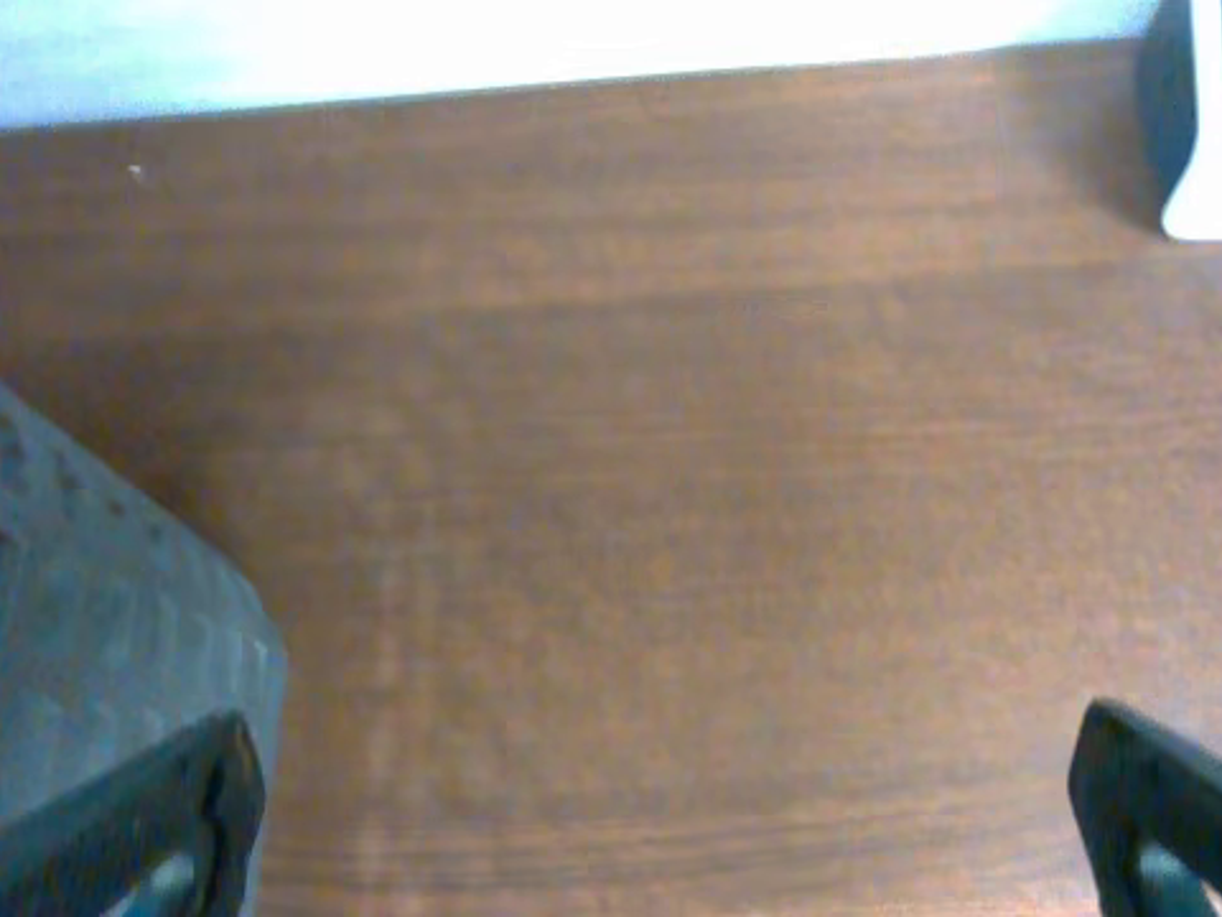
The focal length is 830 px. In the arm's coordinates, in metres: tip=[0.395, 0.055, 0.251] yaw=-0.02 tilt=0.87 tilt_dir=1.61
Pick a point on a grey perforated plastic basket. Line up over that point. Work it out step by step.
Grey perforated plastic basket: at (62, 625)
Where the gripper would land: (711, 801)
Offset right in the image ≈ -0.159 m
Offset up in the image ≈ 0.035 m
Image right, in the arm's axes = (cos(yaw), sin(yaw)) = (cos(-0.02), sin(-0.02)) = (1.000, -0.020)
Image up, in the arm's axes = (-sin(yaw), cos(yaw)) = (0.020, 1.000)
Move = offset right · image right + offset up · image up = -0.159 · (1.000, -0.020) + 0.035 · (0.020, 1.000) = (-0.158, 0.038) m
New position = tip + move = (0.395, 0.055) + (-0.158, 0.038) = (0.237, 0.093) m
Distance to move = √((-0.158)² + 0.038²) = 0.163 m
Already lined up (within 0.02 m)? 0.163 ≥ 0.02, so no
